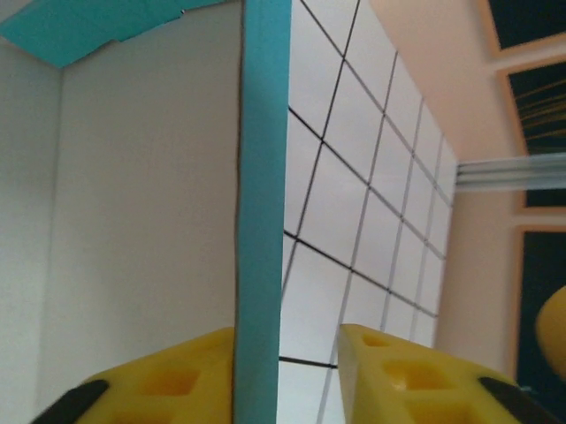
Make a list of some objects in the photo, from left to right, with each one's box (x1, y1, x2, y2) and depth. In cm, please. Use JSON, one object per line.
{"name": "framed dark picture", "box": [477, 0, 566, 56], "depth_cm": 38.7}
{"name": "framed dark picture", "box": [498, 55, 566, 214], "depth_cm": 46.5}
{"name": "framed dark picture", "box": [509, 225, 566, 420], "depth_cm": 56.2}
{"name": "yellow round object", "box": [536, 286, 566, 380], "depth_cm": 52.1}

